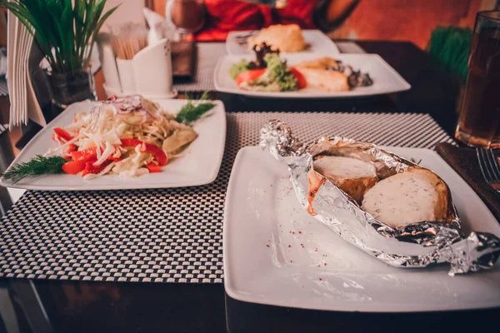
Farther one, the white dish in background at (x=353, y=60) or the napkin holder? Reply in plain English. The white dish in background is farther.
Estimate the real-world distance between the white dish in background at (x=353, y=60) and the green herb garnish at (x=194, y=109). Answer in inches. Reply in plain English. They're about 12.0 in apart.
What's the camera depth reading for the green herb garnish at (x=194, y=109)? Answer in inches. Reply in plain English. 25.0 in.
